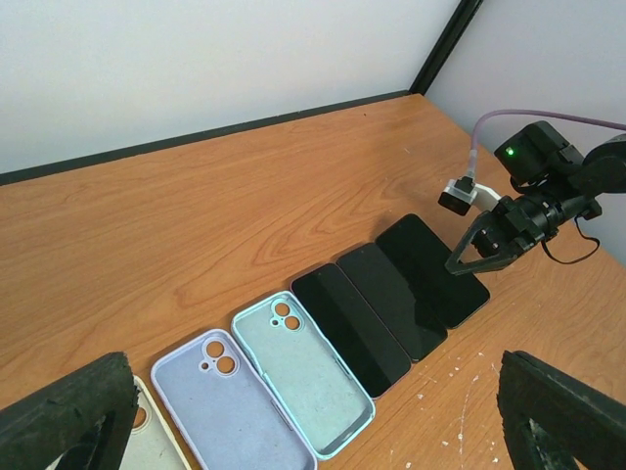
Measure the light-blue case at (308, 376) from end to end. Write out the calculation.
Physical span ≈ 15.2 cm
Edge pixels: (257, 303), (352, 439)
Span in the image = √((352 - 257)² + (439 - 303)²) = 166 px
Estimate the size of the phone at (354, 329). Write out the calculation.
Physical span ≈ 14.4 cm
Edge pixels: (311, 272), (395, 383)
Span in the image = √((395 - 311)² + (383 - 272)²) = 139 px
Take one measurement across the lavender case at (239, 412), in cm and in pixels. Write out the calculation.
Physical span ≈ 7.7 cm
Edge pixels: (189, 446), (270, 392)
Span in the image = √((270 - 189)² + (446 - 392)²) = 97 px
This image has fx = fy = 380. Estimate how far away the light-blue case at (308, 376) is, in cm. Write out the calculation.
Depth = focal length · physical span / span in the image = 380 · 15.2 / 166 = 34.8 cm
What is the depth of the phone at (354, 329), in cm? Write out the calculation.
Depth = focal length · physical span / span in the image = 380 · 14.4 / 139 = 39.4 cm
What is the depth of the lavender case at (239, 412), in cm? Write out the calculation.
Depth = focal length · physical span / span in the image = 380 · 7.7 / 97 = 30.2 cm
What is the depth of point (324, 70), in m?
0.630
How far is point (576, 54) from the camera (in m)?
0.660
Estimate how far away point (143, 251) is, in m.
0.389
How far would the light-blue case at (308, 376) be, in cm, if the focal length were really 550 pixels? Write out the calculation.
Depth = focal length · physical span / span in the image = 550 · 15.2 / 166 = 50.4 cm
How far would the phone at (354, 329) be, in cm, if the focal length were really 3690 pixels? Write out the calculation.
Depth = focal length · physical span / span in the image = 3690 · 14.4 / 139 = 382.3 cm
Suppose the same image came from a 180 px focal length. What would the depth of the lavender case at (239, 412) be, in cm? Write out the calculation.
Depth = focal length · physical span / span in the image = 180 · 7.7 / 97 = 14.3 cm
